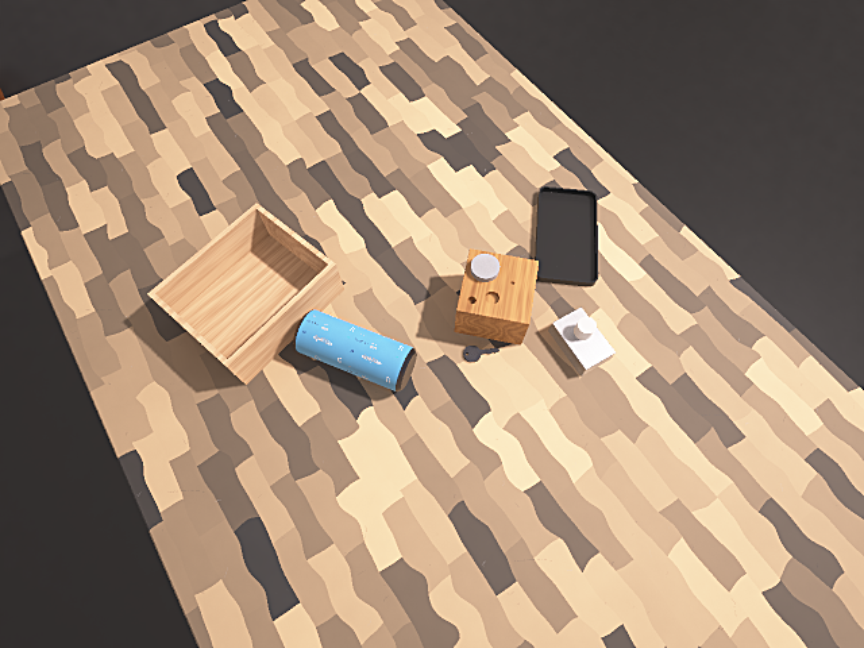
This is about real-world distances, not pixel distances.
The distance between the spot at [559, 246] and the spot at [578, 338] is 14.3 cm.
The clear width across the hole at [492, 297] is 1.6 cm.
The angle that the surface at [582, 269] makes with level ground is 0°.
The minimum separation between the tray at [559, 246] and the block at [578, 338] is 4.2 cm.
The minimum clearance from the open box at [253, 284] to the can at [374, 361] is 0.7 cm.
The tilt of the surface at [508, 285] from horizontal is 1°.
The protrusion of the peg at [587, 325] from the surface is 1.9 cm.
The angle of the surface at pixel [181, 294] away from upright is 0°.
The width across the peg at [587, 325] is 2.1 cm.
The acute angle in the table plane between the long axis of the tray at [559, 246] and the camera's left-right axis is 83°.
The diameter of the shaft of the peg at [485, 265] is 3.3 cm.
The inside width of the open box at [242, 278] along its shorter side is 12.4 cm.
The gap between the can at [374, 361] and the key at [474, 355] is 5.8 cm.
